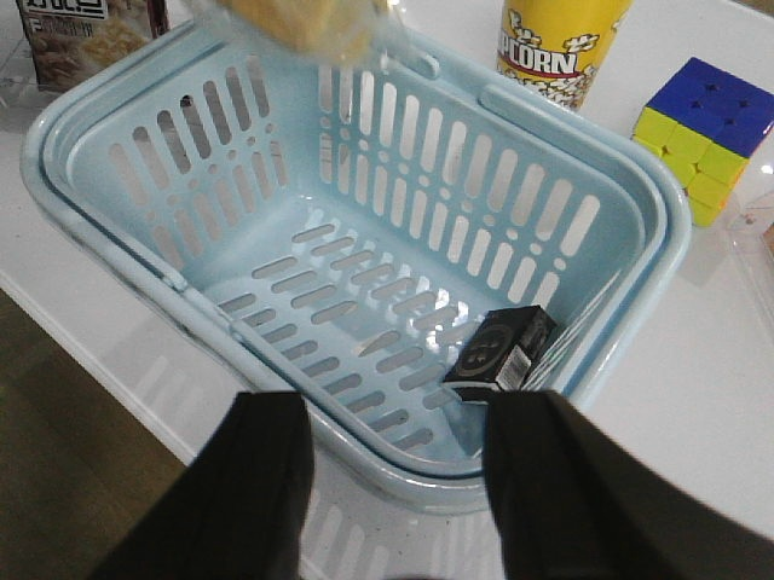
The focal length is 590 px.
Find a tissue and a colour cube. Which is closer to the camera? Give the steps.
Tissue: at (502, 351), depth ≈ 39.8 cm
Colour cube: at (708, 127), depth ≈ 47.4 cm
Comparison: 39.8 < 47.4
Closer: tissue
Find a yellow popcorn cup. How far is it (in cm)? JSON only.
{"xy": [562, 36], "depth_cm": 49.0}
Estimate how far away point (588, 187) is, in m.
0.34
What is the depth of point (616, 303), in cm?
27.4
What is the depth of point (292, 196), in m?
0.52
